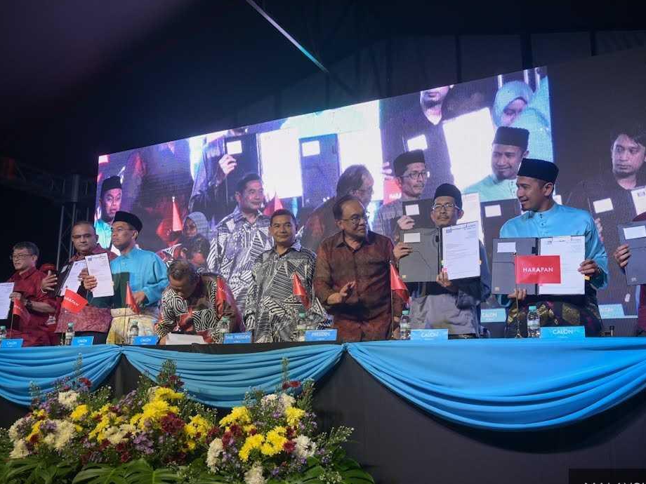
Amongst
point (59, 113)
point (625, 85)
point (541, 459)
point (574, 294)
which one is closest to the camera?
point (541, 459)

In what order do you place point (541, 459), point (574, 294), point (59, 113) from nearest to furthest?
point (541, 459)
point (574, 294)
point (59, 113)

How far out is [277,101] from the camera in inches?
295

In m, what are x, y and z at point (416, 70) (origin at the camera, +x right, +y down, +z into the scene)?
(1.11, -2.02, 6.89)

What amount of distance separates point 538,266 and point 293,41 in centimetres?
431

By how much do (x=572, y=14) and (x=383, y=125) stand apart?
7.85 feet

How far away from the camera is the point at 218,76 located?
697cm

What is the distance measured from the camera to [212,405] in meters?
3.18

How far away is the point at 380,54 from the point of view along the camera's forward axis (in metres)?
7.14

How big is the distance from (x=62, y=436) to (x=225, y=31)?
4678 millimetres

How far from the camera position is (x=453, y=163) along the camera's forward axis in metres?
5.10

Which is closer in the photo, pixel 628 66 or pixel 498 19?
pixel 628 66

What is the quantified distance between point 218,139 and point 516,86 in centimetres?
308

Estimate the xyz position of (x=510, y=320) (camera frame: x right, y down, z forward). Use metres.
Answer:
(1.27, 0.53, 3.89)

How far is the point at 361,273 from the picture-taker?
195 inches

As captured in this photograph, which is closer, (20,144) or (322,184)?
(322,184)

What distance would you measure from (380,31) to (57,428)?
18.8 feet

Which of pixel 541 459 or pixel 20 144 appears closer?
pixel 541 459

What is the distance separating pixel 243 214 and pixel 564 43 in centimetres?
389

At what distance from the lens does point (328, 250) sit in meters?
5.15

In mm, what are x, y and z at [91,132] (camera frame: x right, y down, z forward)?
(-2935, -1382, 7492)

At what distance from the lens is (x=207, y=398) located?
321 cm

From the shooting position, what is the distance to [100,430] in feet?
9.75
